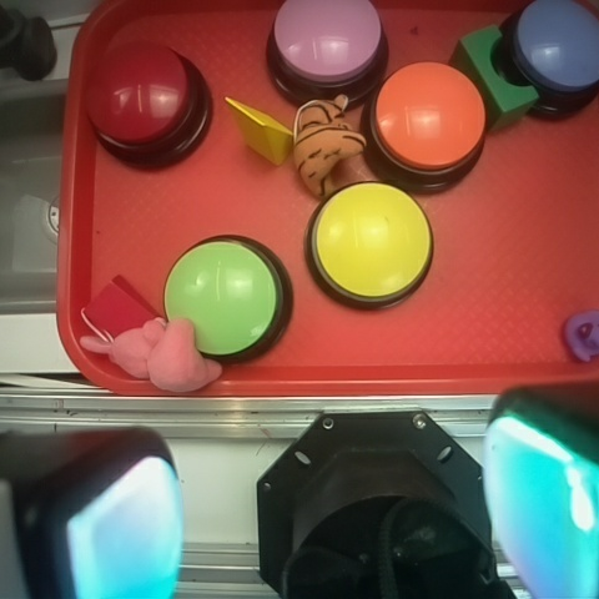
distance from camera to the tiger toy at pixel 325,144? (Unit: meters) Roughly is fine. about 0.24 meters
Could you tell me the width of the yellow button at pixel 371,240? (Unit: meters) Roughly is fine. about 0.08 meters
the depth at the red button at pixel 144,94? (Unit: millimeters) about 255 millimeters
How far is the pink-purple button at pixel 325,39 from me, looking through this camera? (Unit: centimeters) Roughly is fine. about 26 centimeters
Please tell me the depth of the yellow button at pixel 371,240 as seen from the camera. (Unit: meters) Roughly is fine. about 0.25 meters
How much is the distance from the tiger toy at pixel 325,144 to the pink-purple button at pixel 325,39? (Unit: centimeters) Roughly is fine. about 8 centimeters
